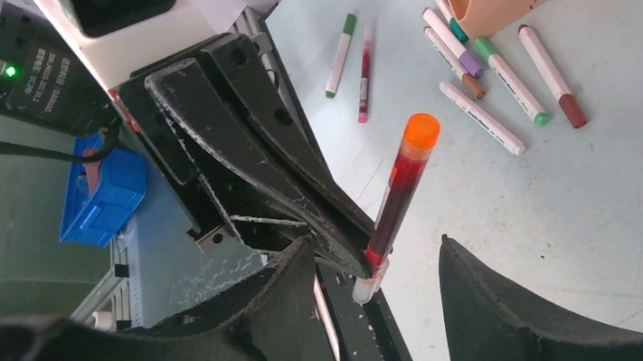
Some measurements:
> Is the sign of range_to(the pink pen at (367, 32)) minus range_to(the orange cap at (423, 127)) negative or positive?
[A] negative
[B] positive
[B]
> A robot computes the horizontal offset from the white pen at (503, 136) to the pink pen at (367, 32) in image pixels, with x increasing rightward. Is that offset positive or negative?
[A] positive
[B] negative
[B]
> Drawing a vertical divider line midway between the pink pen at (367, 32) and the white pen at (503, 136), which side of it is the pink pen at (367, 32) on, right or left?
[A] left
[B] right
[A]
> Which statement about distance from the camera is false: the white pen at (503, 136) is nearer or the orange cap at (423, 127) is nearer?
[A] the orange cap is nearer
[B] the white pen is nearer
[B]
